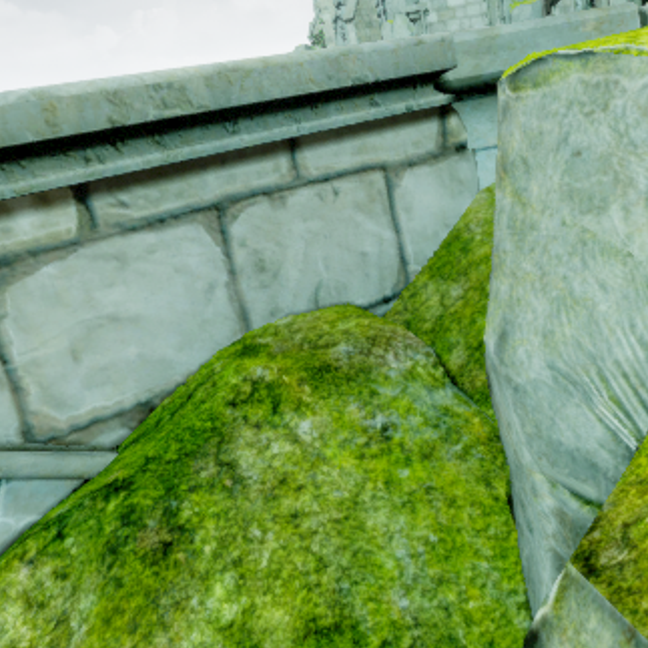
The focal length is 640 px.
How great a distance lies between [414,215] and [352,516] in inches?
56.9

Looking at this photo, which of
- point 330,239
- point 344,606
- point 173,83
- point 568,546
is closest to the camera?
point 568,546

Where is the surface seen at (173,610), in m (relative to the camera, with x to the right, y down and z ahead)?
(-0.40, 0.77, 2.07)

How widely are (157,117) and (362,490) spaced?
1.47 m

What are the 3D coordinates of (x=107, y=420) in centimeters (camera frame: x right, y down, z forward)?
(-77, 32, 261)

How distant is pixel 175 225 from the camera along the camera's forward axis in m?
2.55

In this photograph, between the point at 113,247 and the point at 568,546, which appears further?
the point at 113,247

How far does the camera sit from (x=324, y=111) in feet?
8.78

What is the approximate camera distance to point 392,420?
2.42m

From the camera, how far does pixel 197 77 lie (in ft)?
7.66

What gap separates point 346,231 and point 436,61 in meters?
0.90

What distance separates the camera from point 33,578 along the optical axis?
2202mm

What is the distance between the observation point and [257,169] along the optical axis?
104 inches

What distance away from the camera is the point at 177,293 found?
103 inches

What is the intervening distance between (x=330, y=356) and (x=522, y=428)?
3.49ft

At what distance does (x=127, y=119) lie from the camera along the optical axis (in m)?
2.27

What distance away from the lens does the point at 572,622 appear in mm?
977

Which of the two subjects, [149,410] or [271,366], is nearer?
[271,366]

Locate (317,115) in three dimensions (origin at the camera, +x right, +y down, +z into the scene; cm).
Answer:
(-2, -90, 267)

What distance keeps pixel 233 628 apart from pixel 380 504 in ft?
1.76

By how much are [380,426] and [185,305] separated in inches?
35.1

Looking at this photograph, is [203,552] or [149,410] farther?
[149,410]

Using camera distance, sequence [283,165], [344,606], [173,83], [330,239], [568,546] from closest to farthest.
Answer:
[568,546], [344,606], [173,83], [283,165], [330,239]
